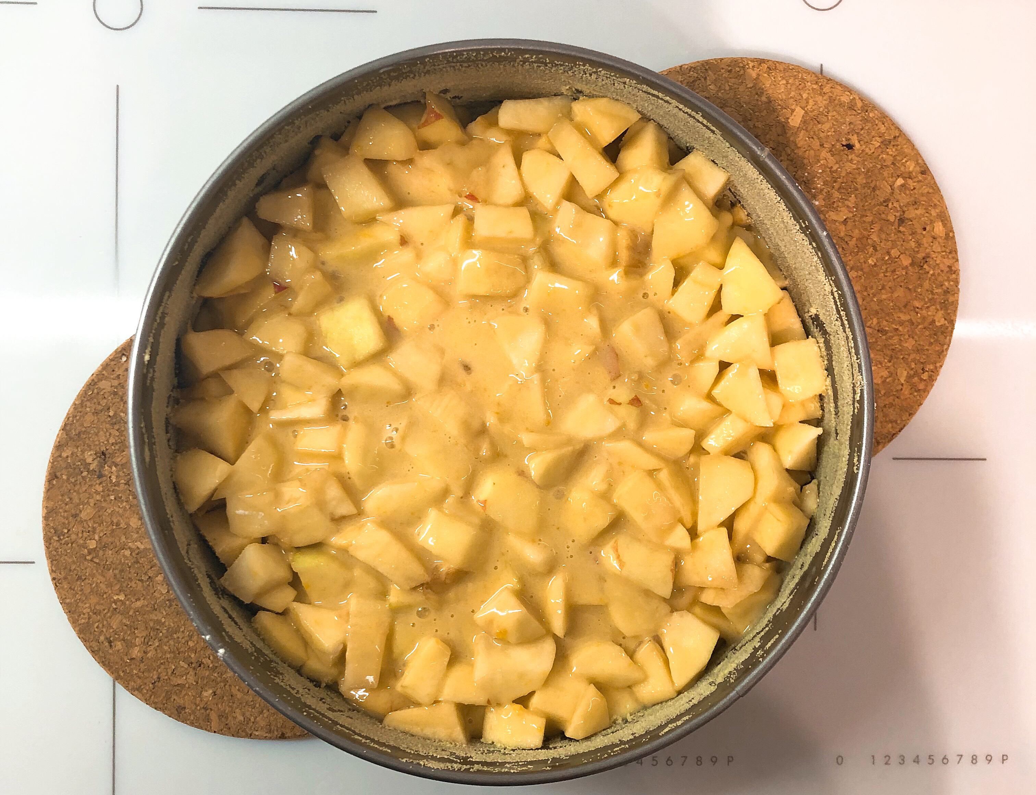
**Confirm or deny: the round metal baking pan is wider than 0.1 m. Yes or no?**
yes

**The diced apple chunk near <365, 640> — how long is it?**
Along its longest axis, the diced apple chunk near <365, 640> measures 0.033 m.

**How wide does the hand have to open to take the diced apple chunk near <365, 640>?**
Width-wise, the diced apple chunk near <365, 640> comes in at 0.014 m.

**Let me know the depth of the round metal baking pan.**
The distance from the camera to the round metal baking pan is 0.372 m.

